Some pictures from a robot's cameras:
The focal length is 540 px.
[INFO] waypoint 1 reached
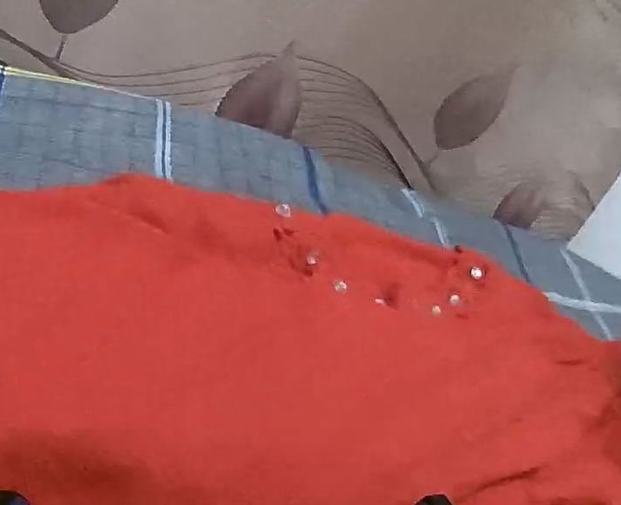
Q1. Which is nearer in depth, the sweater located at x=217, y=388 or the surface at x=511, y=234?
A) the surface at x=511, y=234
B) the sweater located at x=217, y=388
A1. B) the sweater located at x=217, y=388

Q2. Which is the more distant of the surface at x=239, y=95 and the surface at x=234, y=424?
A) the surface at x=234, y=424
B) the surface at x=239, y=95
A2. B) the surface at x=239, y=95

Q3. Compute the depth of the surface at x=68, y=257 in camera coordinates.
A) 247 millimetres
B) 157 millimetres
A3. B) 157 millimetres

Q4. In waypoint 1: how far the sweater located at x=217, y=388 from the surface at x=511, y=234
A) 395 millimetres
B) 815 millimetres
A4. A) 395 millimetres

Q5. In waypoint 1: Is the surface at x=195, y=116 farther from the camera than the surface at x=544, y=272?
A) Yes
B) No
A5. B) No

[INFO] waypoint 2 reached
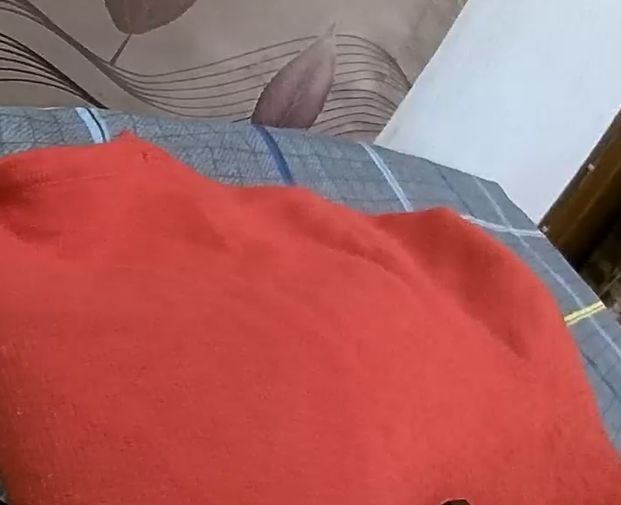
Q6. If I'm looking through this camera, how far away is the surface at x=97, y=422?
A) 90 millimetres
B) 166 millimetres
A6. A) 90 millimetres

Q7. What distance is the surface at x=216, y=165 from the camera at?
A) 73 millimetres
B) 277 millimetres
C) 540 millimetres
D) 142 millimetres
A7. B) 277 millimetres

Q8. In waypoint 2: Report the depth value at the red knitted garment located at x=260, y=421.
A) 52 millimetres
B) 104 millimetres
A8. B) 104 millimetres

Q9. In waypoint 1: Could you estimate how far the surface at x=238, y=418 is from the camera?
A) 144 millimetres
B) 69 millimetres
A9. A) 144 millimetres

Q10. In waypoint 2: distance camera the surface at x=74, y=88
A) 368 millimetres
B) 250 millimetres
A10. B) 250 millimetres

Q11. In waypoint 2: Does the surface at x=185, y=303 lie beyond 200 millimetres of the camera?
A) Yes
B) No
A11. B) No

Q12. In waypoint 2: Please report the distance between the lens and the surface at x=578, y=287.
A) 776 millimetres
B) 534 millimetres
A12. B) 534 millimetres

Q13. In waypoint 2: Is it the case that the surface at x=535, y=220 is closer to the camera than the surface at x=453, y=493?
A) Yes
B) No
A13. B) No

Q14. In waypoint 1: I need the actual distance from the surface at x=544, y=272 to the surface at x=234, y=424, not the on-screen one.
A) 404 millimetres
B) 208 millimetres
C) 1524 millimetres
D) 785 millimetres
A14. A) 404 millimetres

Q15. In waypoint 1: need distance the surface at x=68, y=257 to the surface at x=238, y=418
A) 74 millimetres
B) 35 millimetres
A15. A) 74 millimetres

